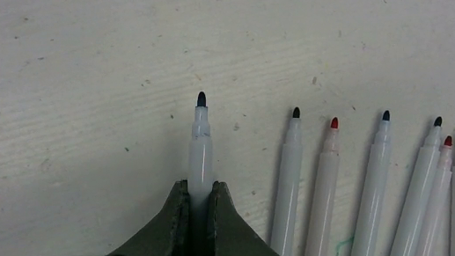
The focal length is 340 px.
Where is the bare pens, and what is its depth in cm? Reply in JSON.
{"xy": [372, 190], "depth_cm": 16.3}
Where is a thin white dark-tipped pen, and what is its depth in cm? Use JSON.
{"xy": [200, 148], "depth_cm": 13.7}
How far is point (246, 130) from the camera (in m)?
0.16
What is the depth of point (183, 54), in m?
0.15
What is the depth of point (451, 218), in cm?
17.0
